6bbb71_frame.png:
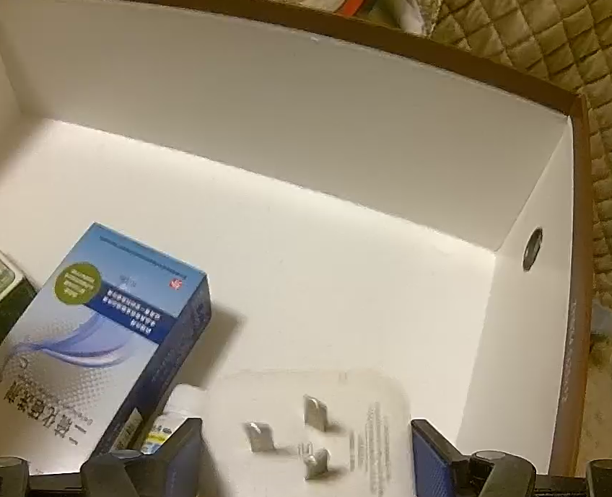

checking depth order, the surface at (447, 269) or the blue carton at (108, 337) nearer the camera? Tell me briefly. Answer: Closer: the blue carton at (108, 337)
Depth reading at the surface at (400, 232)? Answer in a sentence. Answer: The surface at (400, 232) sits about 11.9 in away.
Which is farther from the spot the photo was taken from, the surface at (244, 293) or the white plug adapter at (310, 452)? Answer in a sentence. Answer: That's the surface at (244, 293).
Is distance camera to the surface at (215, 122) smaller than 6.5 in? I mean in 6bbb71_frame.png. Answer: no
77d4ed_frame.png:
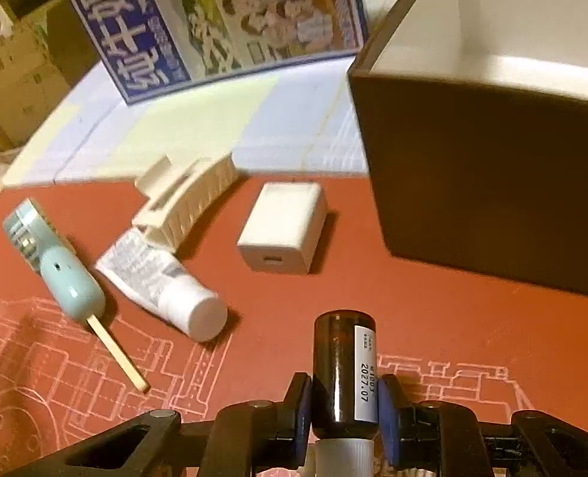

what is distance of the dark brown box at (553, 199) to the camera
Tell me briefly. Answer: Depth: 6.4 in.
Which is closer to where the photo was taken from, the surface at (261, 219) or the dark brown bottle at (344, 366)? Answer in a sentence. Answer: The dark brown bottle at (344, 366) is in front.
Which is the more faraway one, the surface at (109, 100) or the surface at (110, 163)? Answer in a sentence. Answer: The surface at (109, 100) is the more distant one.
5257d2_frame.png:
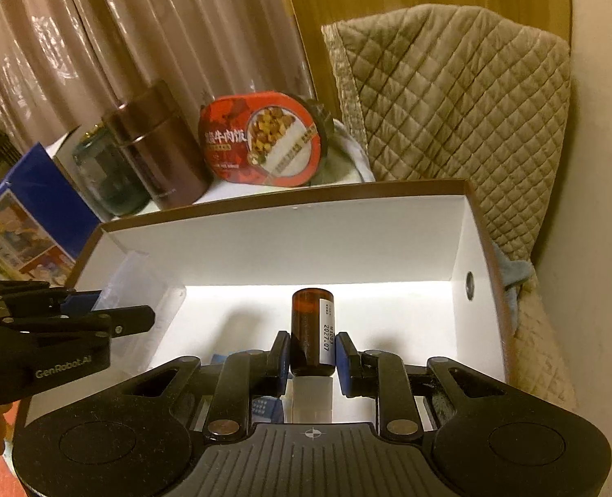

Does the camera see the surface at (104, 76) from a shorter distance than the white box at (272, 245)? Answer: no
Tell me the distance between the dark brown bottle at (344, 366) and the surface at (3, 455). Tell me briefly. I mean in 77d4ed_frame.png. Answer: roughly 10.5 in
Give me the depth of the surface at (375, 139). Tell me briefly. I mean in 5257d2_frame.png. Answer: Maybe 17.0 in.
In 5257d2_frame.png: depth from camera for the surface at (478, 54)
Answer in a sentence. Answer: It's about 12.8 in away.
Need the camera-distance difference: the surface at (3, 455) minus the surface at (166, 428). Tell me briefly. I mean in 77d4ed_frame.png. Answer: By about 6.0 in.
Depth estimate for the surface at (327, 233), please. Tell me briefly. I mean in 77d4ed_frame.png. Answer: Depth: 10.9 in.
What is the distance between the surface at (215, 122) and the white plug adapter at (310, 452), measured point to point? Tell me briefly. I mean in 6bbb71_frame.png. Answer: ~8.6 in
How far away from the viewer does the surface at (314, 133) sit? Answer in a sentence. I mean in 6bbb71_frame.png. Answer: I'd say 10.9 in.
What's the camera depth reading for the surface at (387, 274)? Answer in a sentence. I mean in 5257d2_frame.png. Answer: I'd estimate 10.4 in.
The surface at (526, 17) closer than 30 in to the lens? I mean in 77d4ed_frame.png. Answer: yes
